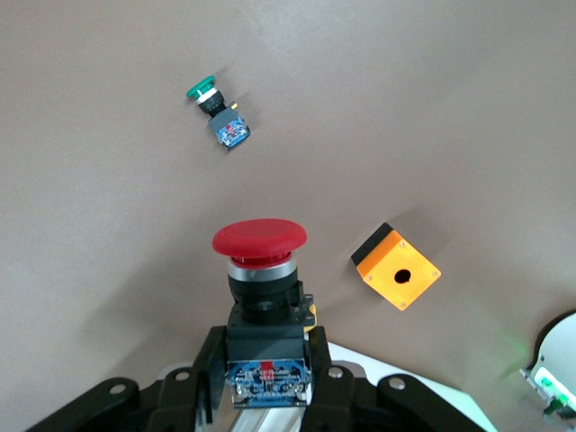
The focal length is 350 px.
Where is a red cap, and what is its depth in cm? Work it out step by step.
Pixel: (258, 243)
Endpoints: (212, 243), (303, 243)
Span in the image = 303 - 212 = 91 px
True span: about 3.8 cm
Distance from the camera = focal length * true span / span in the image = 350 * 3.8 / 91 = 14.6 cm
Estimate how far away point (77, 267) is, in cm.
46.6
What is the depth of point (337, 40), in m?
0.400
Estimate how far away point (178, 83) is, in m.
0.401
